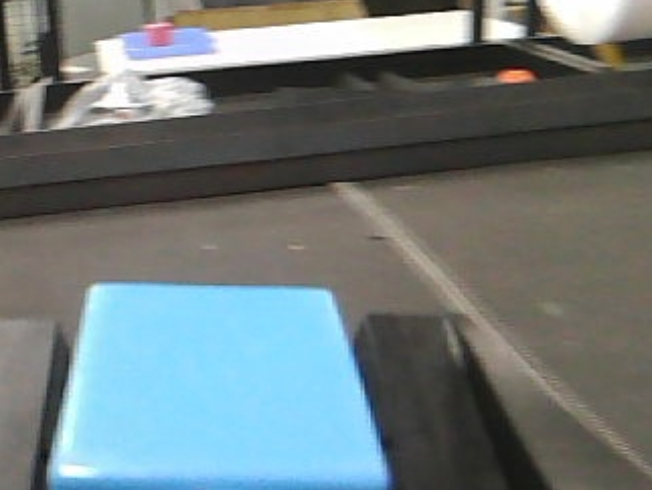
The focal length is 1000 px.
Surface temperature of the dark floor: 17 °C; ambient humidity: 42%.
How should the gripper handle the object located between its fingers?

It should close evenly on opposite sides of the object and apply only moderate force, as the surface appears smooth and may slip.

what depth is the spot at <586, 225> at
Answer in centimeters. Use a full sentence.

The depth of the spot at <586, 225> is 108.2 centimeters.

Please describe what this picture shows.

A light blue block is positioned between two dark gripper fingers above a dark gray surface, with a dark raised border and a cluttered white surface in the background.

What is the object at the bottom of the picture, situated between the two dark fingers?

A light blue block

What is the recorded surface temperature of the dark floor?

The recorded surface temperature of the dark floor is 17 °C.

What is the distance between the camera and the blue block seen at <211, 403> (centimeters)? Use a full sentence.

The distance between the lens and the blue block seen at <211, 403> is 9.0 centimeters.

